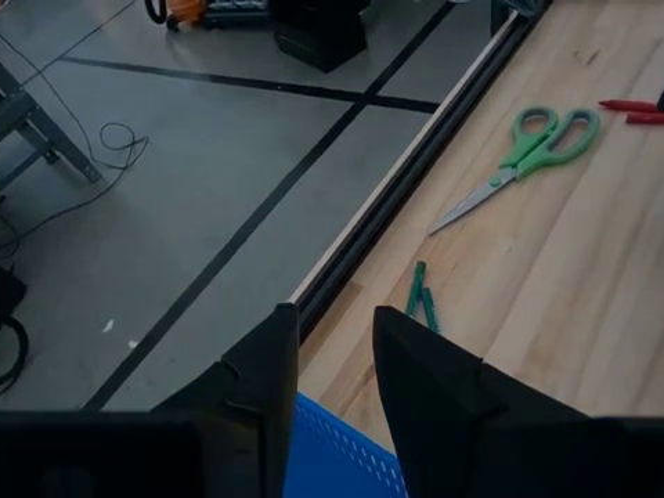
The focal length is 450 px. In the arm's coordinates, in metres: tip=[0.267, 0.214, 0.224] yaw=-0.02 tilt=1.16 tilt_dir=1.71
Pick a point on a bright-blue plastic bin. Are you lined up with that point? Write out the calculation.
Bright-blue plastic bin: at (342, 468)
Spot straight below the gripper: below the picture
Gap right in the picture ≈ -0.065 m
Gap up in the picture ≈ 0.048 m
Picture right, in the arm's axes = (cos(yaw), sin(yaw)) = (cos(-0.02), sin(-0.02)) = (1.000, -0.020)
Picture up, in the arm's axes = (-sin(yaw), cos(yaw)) = (0.020, 1.000)
Move = gap right × picture right + gap up × picture up = -0.065 × (1.000, -0.020) + 0.048 × (0.020, 1.000) = (-0.064, 0.049) m
Target = tip + move = (0.267, 0.214) + (-0.064, 0.049) = (0.203, 0.263) m
Distance to move = √((-0.064)² + 0.049²) = 0.081 m
Lined up (within 0.02 m)? 0.081 ≥ 0.02, so no
